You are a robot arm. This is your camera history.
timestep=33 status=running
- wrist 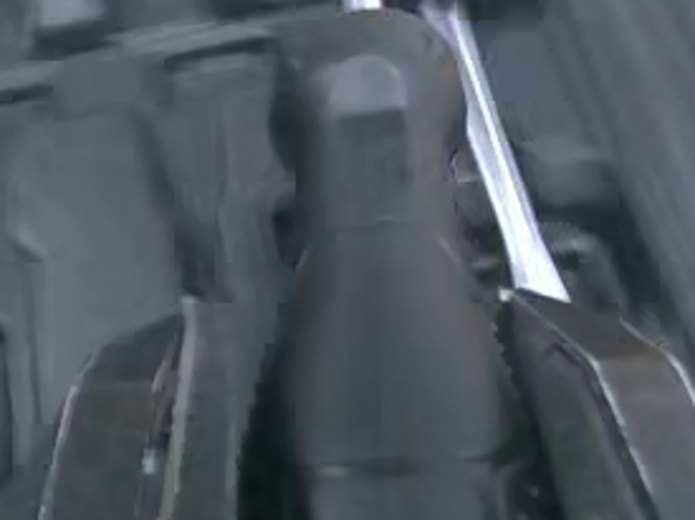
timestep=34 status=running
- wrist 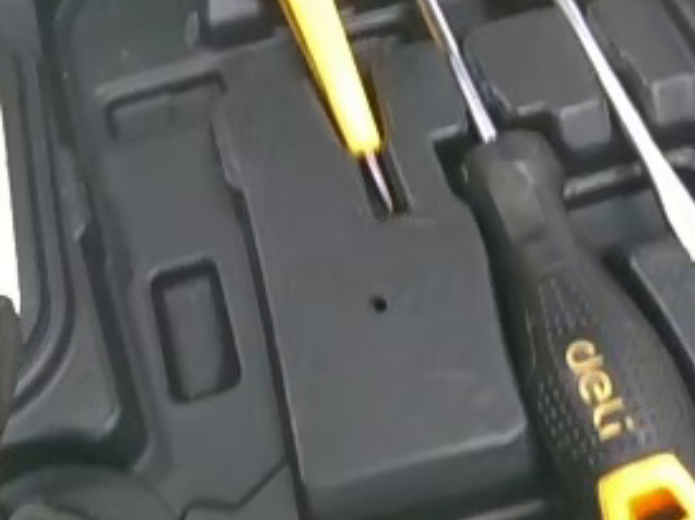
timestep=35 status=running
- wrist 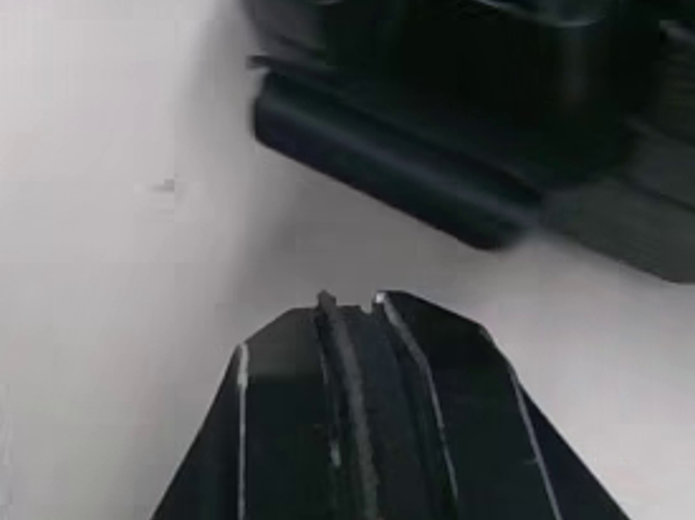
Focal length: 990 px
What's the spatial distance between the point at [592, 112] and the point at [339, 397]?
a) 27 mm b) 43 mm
b
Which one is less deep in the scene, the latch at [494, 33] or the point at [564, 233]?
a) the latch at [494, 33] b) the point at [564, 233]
a
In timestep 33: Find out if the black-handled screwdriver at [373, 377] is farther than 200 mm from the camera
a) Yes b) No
b
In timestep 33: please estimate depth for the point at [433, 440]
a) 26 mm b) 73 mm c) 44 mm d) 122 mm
b
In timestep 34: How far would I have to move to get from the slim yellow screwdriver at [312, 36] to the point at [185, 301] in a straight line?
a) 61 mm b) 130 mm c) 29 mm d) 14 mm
a
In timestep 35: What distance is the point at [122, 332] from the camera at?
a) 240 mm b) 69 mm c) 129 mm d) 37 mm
c
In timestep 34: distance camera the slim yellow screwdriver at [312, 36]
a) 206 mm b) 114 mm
a
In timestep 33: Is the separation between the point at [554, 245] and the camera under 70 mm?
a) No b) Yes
a
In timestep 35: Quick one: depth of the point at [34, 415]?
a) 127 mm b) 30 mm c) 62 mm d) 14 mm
a
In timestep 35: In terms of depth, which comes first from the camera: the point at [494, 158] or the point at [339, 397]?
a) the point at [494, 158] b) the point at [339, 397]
b
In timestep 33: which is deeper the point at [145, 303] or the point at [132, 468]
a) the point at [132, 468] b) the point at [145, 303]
b
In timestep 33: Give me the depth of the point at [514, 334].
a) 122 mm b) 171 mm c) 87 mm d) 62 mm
c
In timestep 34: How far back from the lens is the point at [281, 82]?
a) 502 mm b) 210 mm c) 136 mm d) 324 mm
b
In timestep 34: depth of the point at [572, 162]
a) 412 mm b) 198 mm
b
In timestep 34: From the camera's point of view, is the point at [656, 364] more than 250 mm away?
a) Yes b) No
b
